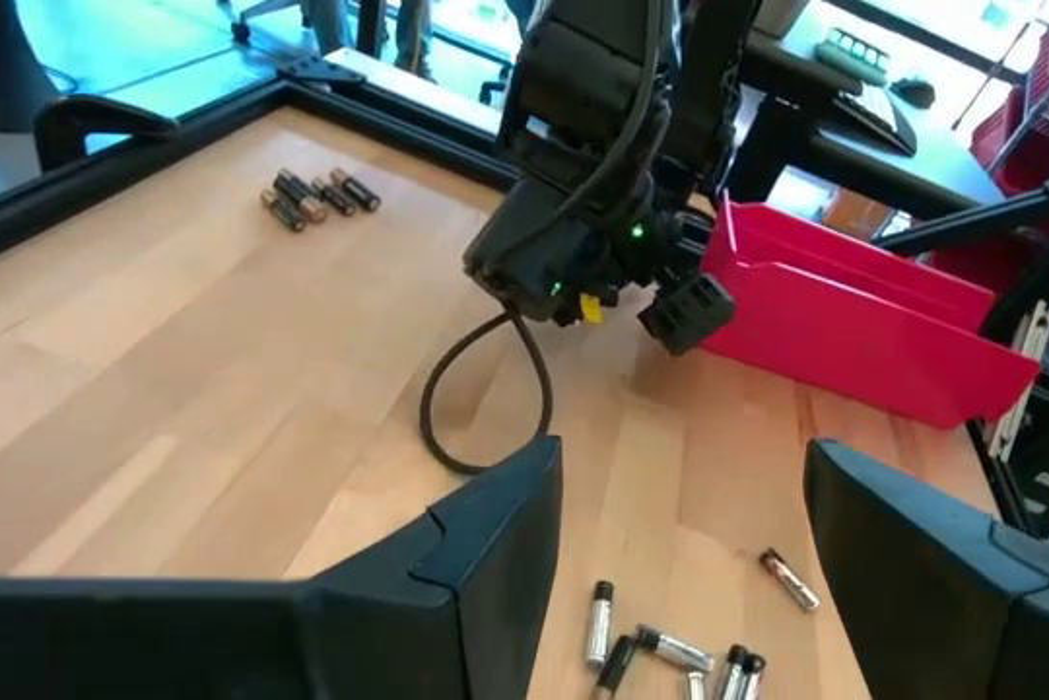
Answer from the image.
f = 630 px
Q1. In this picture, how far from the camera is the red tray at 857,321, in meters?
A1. About 0.483 meters from the camera.

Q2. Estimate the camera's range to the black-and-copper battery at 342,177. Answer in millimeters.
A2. 516 millimeters, roughly.

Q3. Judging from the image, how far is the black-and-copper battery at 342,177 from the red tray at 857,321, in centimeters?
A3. I'd say 42.9 centimeters.

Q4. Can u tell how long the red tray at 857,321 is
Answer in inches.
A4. I'd say 11.3 inches.

